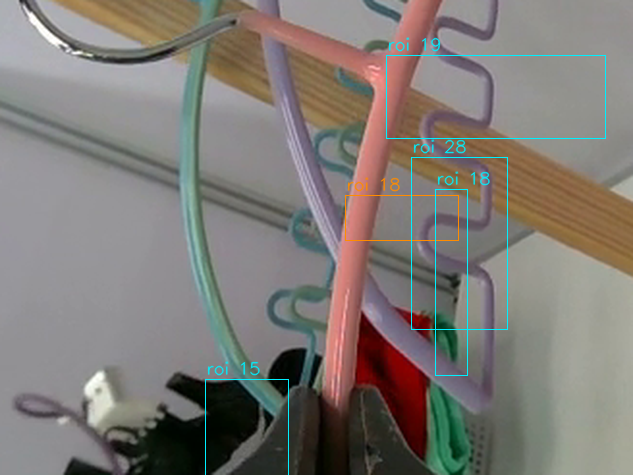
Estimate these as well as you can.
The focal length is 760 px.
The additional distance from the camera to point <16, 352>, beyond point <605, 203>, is 17.1 in.
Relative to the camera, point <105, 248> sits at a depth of 40.3 in.
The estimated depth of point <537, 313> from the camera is 35.7 in.
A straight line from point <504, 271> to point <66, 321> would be 22.7 in long.
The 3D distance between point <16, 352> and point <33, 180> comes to 9.0 in.
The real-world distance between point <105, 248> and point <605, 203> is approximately 27.9 in.
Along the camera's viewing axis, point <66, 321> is 38.2 in out.
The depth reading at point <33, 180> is 40.0 in.
